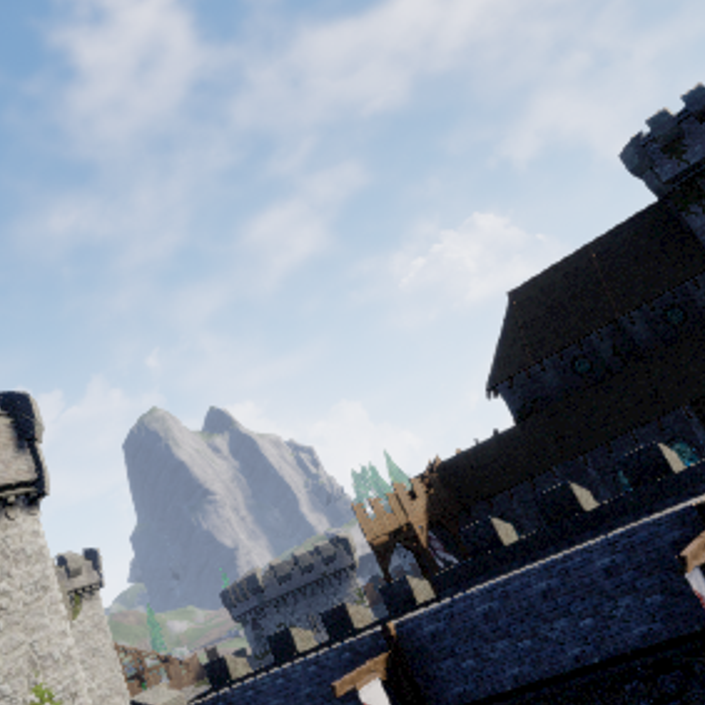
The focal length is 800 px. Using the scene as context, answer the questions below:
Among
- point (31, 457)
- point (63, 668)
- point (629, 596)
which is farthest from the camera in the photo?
point (31, 457)

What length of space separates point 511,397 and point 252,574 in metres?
36.0

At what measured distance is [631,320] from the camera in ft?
159

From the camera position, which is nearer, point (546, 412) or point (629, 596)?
point (629, 596)

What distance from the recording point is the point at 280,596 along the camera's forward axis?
77959 mm

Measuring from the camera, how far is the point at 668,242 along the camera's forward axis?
4891 cm

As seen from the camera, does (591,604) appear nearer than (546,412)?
Yes

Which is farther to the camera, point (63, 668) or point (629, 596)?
point (63, 668)

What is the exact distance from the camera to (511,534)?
2879cm

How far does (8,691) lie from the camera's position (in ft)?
85.0

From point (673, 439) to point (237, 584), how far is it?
4824 cm

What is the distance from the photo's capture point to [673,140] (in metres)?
46.7

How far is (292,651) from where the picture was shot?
32.8 meters

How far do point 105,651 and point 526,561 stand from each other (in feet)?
164

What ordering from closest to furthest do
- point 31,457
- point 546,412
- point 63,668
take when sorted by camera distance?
point 63,668
point 31,457
point 546,412

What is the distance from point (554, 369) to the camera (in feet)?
169

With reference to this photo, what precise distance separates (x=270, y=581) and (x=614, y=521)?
5731 cm

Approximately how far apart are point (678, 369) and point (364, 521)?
19.1 meters

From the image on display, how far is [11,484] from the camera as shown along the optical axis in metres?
28.8

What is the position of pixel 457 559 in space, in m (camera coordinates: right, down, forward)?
(6.10, 12.37, 52.11)

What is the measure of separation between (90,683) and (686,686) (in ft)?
177

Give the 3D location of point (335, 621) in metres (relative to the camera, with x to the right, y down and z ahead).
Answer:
(-0.87, 9.96, 31.67)

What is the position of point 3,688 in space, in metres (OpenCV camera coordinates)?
(-11.32, 10.65, 25.82)
